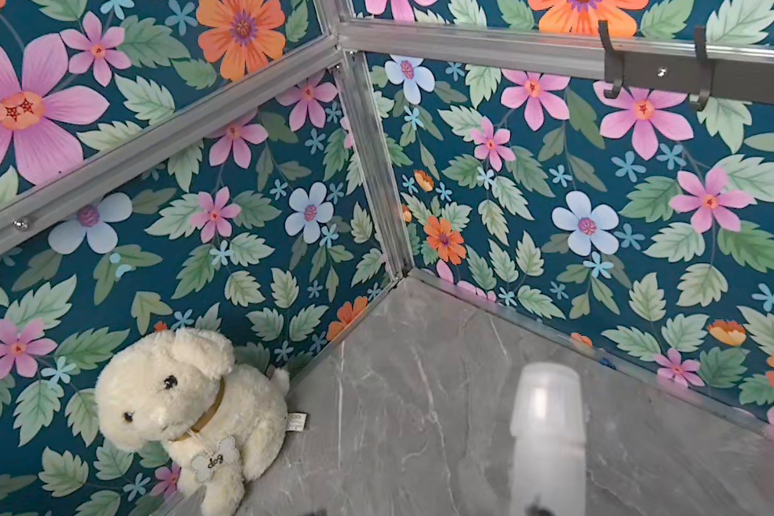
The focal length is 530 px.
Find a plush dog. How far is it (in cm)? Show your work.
Position in the image: (175, 392)
Endpoints: (120, 351), (269, 464)
Span in the image = sqrt((269 - 120)^2 + (464 - 351)^2) = 187 px
Physical span: about 22.6 cm
Distance = focal length * physical span / span in the image = 530 * 22.6 / 187 = 64.1 cm
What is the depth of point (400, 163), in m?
0.818
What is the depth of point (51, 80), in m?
0.510
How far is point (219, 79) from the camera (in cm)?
63.2
